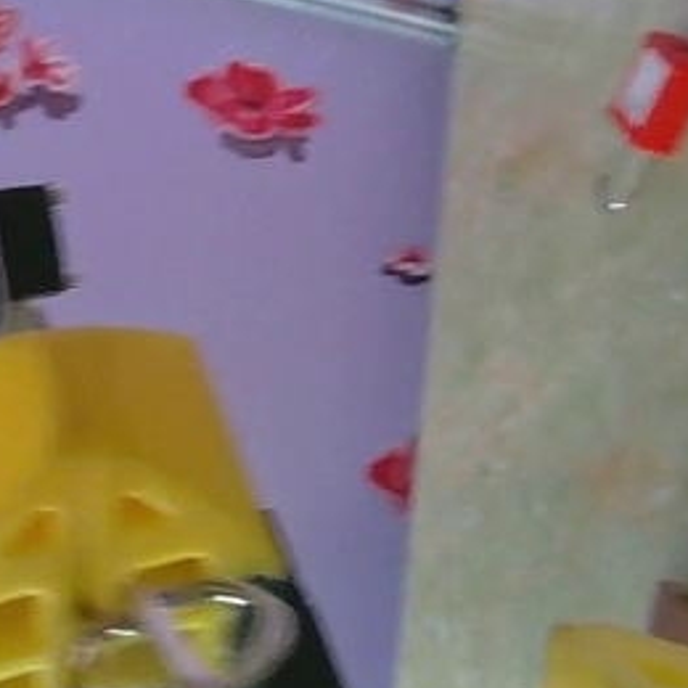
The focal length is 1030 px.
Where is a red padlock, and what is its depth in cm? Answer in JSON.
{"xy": [668, 80], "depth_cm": 45.5}
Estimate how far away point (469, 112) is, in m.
0.758
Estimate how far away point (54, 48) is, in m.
0.863
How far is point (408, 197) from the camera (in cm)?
88.9
